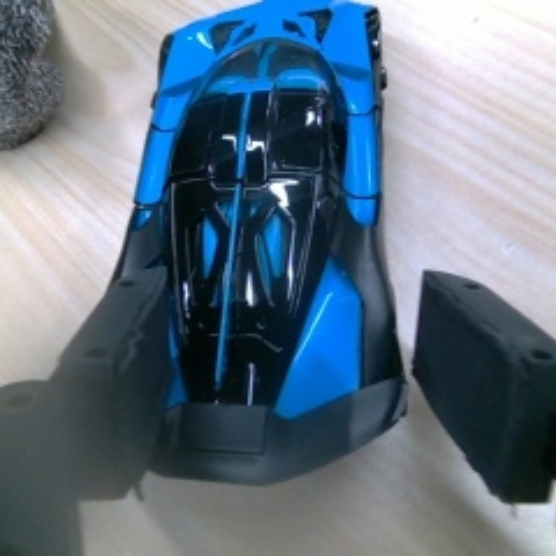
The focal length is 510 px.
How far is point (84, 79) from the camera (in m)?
0.19
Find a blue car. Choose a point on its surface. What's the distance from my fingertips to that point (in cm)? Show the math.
Where the fingertips would meet: pixel (289, 306), depth ≈ 11.2 cm
Blue car: pixel (255, 218), depth ≈ 9.3 cm
Ahead = object depth − fingertip depth = 9.3 − 11.2 = -1.9 cm
Right of the fingertips ≈ -0.8 cm
Down from the fingertips ≈ -1.7 cm
Straight-line distance = √(ahead² + right² + down²) = √((-1.9)² + (-0.8)² + (-1.7)²) = 2.7 cm
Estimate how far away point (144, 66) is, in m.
0.19
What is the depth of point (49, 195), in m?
0.17
